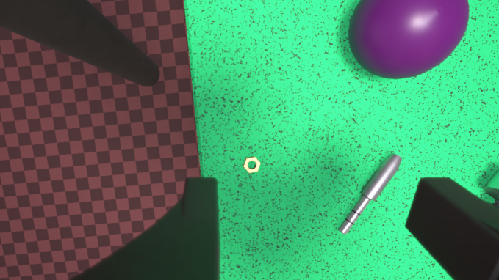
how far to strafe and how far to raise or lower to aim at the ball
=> I'd say 6.5 centimeters right and 4.3 centimeters up.
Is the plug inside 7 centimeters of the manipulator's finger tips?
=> No.
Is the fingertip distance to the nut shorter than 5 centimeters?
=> No.
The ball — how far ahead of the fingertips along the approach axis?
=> Around 8.7 centimeters to go.
